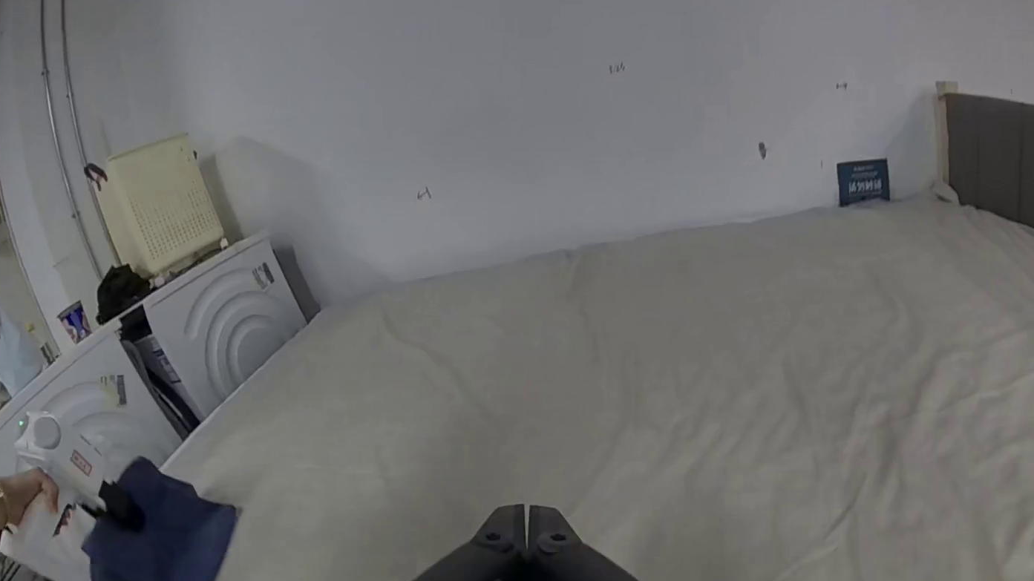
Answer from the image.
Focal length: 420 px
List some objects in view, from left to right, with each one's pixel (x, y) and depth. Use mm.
white washing machine: [217, 323], 1038 mm
dark blue box: [862, 181], 915 mm

